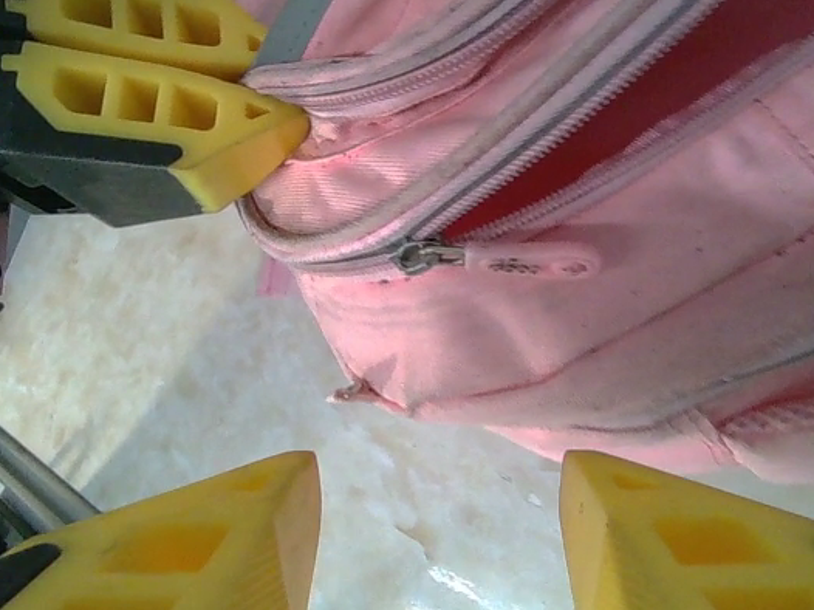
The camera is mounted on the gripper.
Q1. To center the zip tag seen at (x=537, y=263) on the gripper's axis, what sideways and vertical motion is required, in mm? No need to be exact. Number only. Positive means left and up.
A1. -22, +11

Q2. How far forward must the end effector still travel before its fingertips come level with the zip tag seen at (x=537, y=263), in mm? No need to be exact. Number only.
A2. 52

